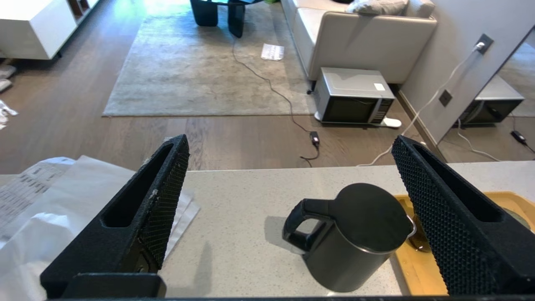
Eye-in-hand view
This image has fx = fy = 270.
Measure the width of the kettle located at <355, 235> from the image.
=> ~14.3 centimetres
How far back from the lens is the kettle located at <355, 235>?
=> ~39.1 centimetres
